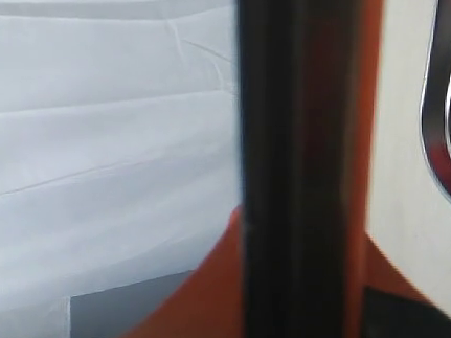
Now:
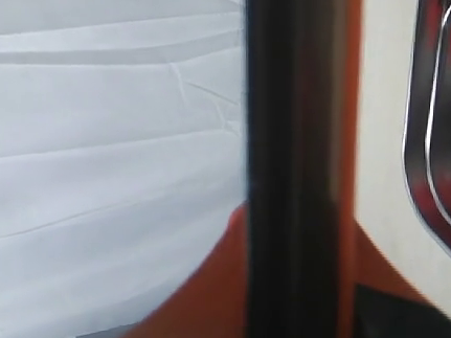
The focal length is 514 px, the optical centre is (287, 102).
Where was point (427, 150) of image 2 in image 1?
[447, 110]
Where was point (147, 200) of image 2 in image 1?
[142, 161]
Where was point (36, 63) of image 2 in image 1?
[25, 15]
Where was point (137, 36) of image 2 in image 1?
out of view
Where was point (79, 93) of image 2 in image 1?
[71, 49]
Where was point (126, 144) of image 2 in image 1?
[120, 104]
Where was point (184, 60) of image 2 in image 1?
[182, 16]
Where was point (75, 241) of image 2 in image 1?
[69, 201]
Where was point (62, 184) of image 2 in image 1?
[54, 143]
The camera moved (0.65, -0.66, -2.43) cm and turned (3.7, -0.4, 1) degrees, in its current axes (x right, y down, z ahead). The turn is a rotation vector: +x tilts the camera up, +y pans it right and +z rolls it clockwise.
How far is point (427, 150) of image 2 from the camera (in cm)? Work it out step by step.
Same point in image 1: (447, 110)
Lens distortion: small
With the camera's turn undone = (447, 110) rotated by (-3.7, 0.4, -1) degrees = (452, 140)
Shift in x = 452 - 427 = 25 px
Pixels from centre = 452 - 287 = 165 px
Depth = (focal length · move right - pixels from centre · move ahead) / shift = (514 · 0.65 - 165 · (-2.43)) / 25 = (334.1 - (-400.95)) / 25 = 735.05 / 25 = 29.4 cm
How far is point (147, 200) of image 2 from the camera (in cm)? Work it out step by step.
Same point in image 1: (142, 161)
Lens distortion: small
With the camera's turn undone = (142, 161) rotated by (-3.7, 0.4, -1) degrees = (146, 197)
Shift in y = 197 - 200 = -3 px, too small to triangulate
Estimated depth ≈ 68.1 cm
